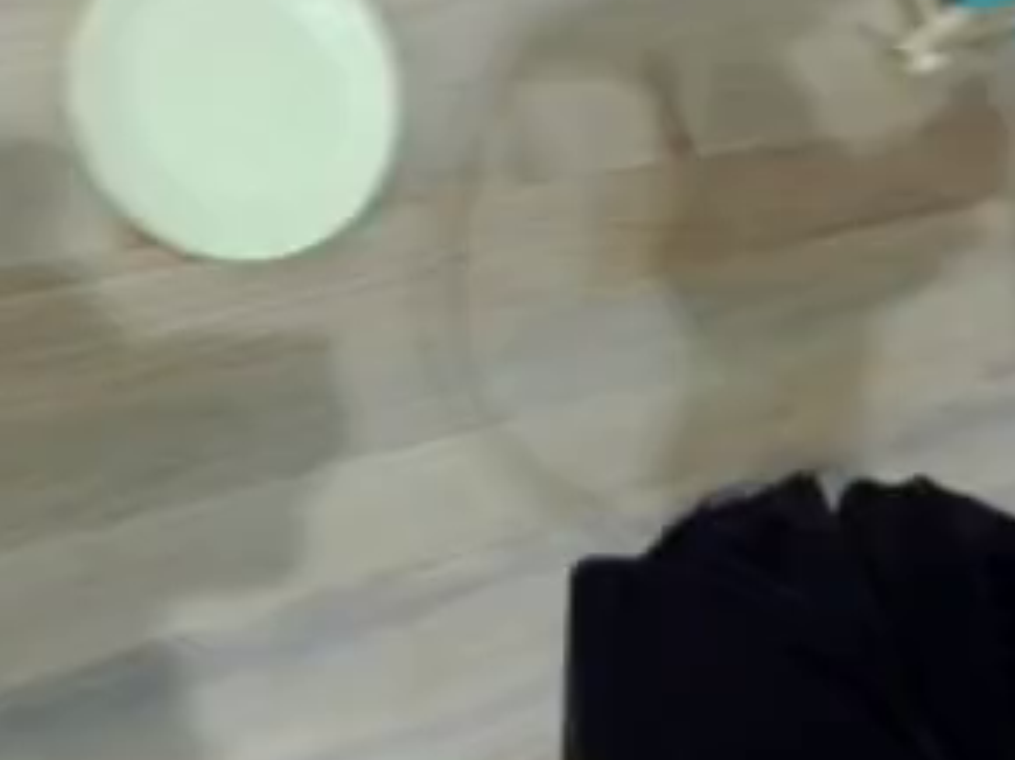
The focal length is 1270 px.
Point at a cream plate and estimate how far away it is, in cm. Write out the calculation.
Location: (232, 85)
Edge pixels: (64, 92), (400, 92)
Size in pixels = 400 − 64 = 336 px
True size ≈ 11.7 cm
Depth = focal length × true size ÷ size in pixels = 1270 × 11.7 ÷ 336 = 44.2 cm
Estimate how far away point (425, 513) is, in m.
0.499
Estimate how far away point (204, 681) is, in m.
0.461
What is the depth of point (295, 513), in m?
0.473
